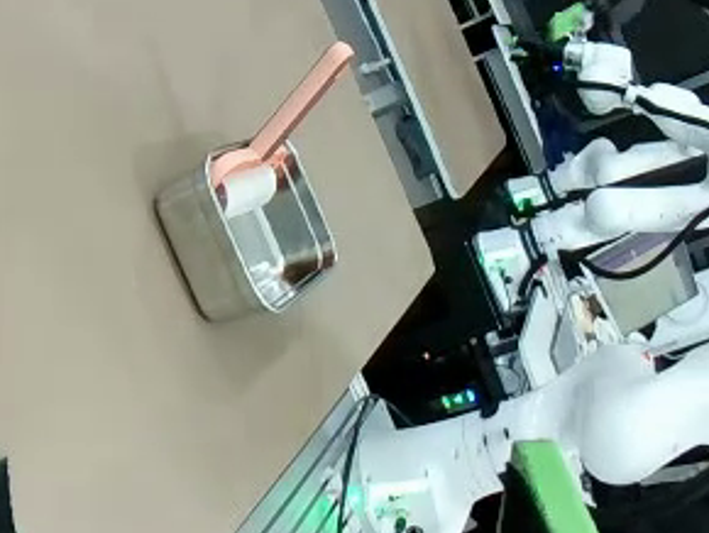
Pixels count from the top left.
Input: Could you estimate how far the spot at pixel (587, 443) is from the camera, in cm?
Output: Roughly 101.3 centimetres
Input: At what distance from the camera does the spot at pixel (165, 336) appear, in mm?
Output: Roughly 588 millimetres
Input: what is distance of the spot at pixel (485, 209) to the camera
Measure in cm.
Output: Roughly 228.0 centimetres
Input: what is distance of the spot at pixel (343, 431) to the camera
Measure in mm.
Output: Roughly 1157 millimetres
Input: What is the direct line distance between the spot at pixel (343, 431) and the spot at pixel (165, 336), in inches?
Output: Roughly 23.8 inches
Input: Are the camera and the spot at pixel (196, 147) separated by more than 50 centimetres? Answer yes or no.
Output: Yes
